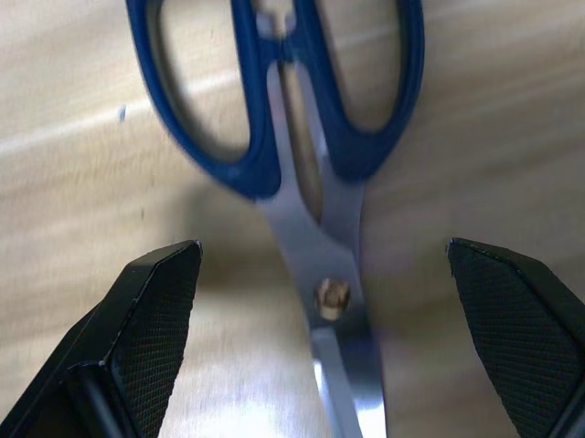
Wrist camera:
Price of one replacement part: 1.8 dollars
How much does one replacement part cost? 1.8 dollars
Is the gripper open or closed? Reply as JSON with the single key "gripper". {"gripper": "open"}
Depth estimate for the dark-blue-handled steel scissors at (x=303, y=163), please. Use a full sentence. Seen from the camera, the dark-blue-handled steel scissors at (x=303, y=163) lies at a depth of 11.2 cm.
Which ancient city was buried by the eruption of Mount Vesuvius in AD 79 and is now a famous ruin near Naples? Pompeii
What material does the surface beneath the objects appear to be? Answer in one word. Wood
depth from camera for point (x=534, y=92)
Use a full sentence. Measured from the camera, point (x=534, y=92) is 11.1 cm away.
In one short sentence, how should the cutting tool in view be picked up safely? Keep the blades closed and grip it away from the sharp edges.
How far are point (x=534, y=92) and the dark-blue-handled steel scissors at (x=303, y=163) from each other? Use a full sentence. Point (x=534, y=92) and the dark-blue-handled steel scissors at (x=303, y=163) sit about 7.6 cm from each other.
